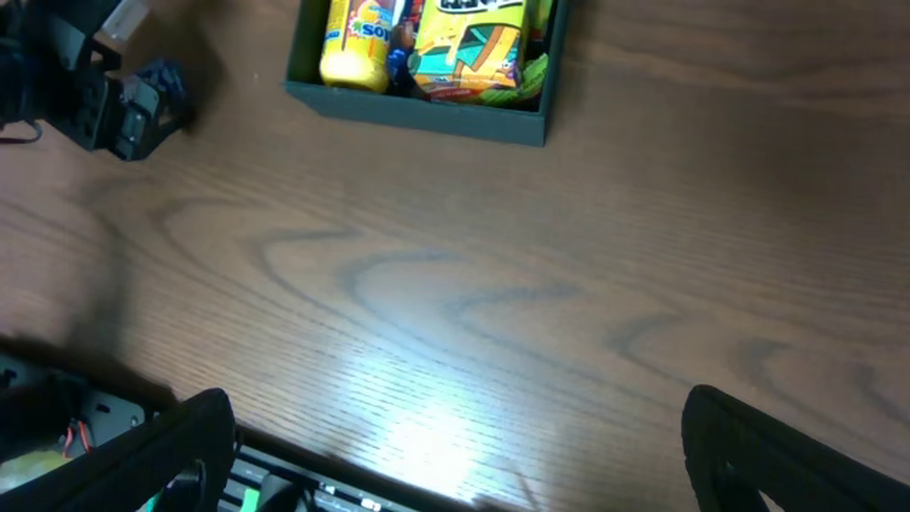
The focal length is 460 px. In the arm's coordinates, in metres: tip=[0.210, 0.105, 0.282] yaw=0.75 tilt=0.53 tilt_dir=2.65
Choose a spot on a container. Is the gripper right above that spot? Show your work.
Container: at (427, 117)
Where the gripper would land: (517, 320)
Error right in the image ≈ -0.067 m
Error up in the image ≈ 0.161 m
Image right, in the arm's axes = (cos(yaw), sin(yaw)) = (cos(0.75), sin(0.75)) = (0.732, 0.682)
Image up, in the arm's axes = (-sin(yaw), cos(yaw)) = (-0.682, 0.732)
Move = error right * image right + error up * image up = -0.067 * (0.732, 0.682) + 0.161 * (-0.682, 0.732) = (-0.159, 0.072) m
Goal = tip + move = (0.210, 0.105) + (-0.159, 0.072) = (0.051, 0.177) m
Length of the move = sqrt((-0.159)^2 + 0.072^2) = 0.175 m
Lined up (within 0.02 m)? 0.175 >= 0.02, so no
